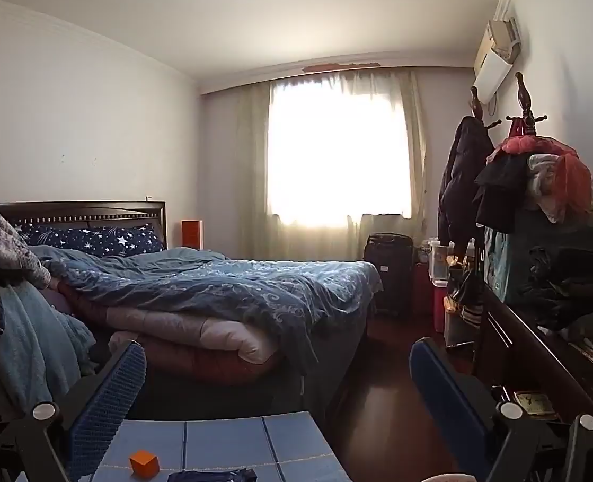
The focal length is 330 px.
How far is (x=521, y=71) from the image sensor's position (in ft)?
5.593

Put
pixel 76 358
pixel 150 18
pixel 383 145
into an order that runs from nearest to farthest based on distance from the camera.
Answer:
pixel 76 358 → pixel 150 18 → pixel 383 145

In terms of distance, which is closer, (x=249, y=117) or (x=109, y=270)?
(x=109, y=270)

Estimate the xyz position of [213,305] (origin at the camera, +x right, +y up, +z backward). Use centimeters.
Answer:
(-21.0, -16.4, -79.3)

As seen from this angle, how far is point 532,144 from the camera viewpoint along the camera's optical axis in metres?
0.870

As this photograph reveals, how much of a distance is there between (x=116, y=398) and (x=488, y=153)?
6.277 ft

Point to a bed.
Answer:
(228, 288)

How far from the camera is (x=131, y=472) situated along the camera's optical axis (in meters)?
0.396

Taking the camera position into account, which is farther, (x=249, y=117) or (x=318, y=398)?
(x=249, y=117)

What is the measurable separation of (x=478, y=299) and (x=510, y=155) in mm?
997

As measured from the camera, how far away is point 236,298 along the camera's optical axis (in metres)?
0.789

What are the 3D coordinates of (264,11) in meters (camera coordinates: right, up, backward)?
(-0.229, 1.868, -2.149)

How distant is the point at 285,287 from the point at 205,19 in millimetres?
2484

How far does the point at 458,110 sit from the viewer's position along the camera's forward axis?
9.450ft

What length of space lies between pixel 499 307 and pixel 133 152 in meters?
3.067

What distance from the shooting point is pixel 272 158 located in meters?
3.477

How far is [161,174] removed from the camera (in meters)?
3.145

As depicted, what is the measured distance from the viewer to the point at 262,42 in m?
2.741
